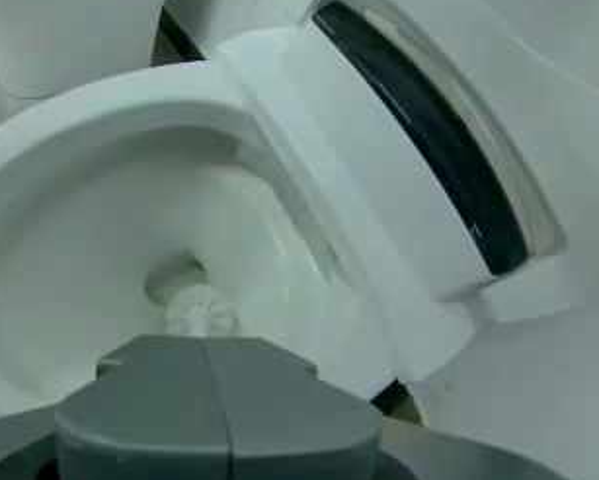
d_depth(pixel (x=281, y=338), pixel (x=445, y=196)): 0.099 m
true distance pixel (x=451, y=98) to pixel (x=414, y=102): 0.033 m
pixel (x=451, y=98) depth: 0.243 m
far object pixel (x=45, y=6) vs pixel (x=393, y=153): Pixel (x=45, y=6)
distance camera to pixel (x=412, y=278): 0.273 m
depth to pixel (x=414, y=102): 0.248 m
